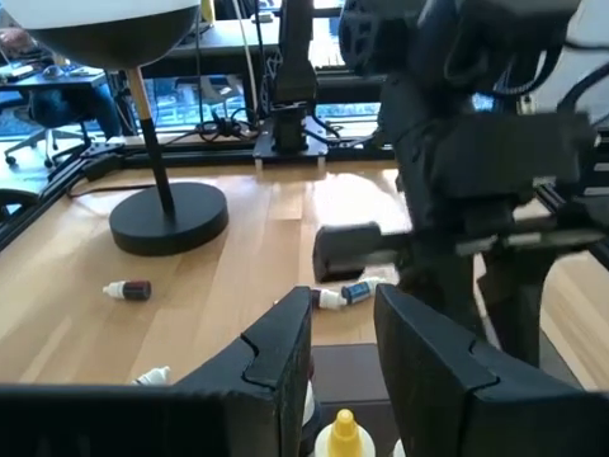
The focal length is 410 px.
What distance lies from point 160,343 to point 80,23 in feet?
0.960

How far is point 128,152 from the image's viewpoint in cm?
75.0

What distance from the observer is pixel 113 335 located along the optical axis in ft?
1.284

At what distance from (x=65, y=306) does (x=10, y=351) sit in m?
0.065

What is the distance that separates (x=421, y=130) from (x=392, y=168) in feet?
1.550

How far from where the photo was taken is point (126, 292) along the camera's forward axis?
42.7cm

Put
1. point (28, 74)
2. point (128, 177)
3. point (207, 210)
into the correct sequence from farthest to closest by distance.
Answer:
1. point (28, 74)
2. point (128, 177)
3. point (207, 210)

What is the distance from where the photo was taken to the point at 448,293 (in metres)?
0.218

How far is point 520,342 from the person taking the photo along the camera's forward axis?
23.1 centimetres

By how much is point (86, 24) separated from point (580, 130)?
378 millimetres

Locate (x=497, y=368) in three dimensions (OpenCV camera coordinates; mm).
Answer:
(29, 21, 63)

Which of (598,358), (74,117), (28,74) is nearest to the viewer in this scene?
(598,358)

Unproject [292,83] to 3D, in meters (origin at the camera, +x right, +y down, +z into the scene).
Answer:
(-0.019, -0.218, 0.618)

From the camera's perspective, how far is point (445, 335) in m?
0.074

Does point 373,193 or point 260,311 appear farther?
point 373,193

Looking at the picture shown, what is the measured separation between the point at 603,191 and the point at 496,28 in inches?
27.63

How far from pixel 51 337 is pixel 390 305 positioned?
0.413 m

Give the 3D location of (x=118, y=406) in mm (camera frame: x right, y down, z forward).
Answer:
(-16, 15, 34)

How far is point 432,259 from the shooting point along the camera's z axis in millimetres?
219

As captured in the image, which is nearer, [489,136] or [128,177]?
[489,136]

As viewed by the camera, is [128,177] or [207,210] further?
[128,177]

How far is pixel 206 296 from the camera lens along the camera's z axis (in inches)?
17.18

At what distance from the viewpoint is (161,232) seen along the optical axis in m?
0.496
